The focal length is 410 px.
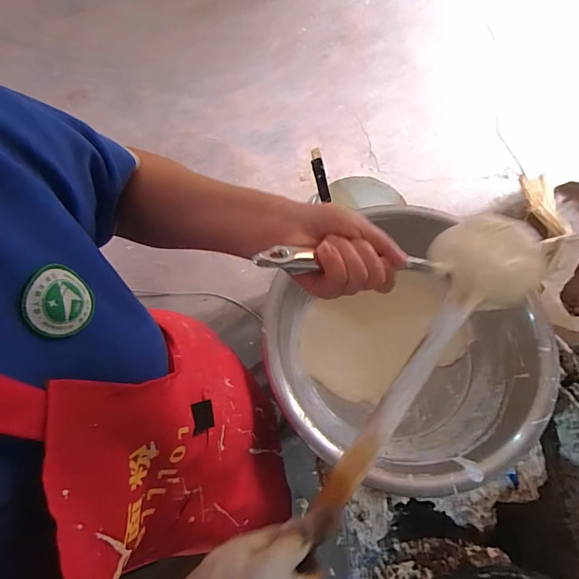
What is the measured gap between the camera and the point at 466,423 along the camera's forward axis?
2.605 ft

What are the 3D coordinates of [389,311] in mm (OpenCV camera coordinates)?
(214, 48, 867)

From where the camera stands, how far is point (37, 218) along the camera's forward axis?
0.801 feet

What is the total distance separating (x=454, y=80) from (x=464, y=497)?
6.207 feet

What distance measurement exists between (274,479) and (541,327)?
56.3 centimetres

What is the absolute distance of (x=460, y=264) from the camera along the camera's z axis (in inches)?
17.23

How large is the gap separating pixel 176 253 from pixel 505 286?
1.352 metres

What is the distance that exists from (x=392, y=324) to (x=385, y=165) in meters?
1.151

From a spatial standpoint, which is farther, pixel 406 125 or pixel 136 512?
pixel 406 125

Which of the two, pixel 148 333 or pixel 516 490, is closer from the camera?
pixel 148 333

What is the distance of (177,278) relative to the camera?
157.1cm

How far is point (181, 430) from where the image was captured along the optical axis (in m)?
0.374

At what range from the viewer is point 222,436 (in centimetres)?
52.2

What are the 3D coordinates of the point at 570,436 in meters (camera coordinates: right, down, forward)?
(0.592, 0.309, 0.854)

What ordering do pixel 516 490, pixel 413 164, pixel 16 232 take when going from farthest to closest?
pixel 413 164 > pixel 516 490 > pixel 16 232

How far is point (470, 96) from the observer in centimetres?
192.1

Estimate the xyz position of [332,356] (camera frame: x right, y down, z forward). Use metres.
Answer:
(0.092, 0.141, 0.860)

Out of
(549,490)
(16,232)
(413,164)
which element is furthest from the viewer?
(413,164)

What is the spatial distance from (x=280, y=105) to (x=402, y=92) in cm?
58.3

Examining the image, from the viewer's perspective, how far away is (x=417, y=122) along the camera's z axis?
1848 mm

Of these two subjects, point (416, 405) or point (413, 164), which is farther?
point (413, 164)

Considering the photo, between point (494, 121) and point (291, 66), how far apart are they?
0.989 m

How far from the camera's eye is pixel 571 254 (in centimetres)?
89.2
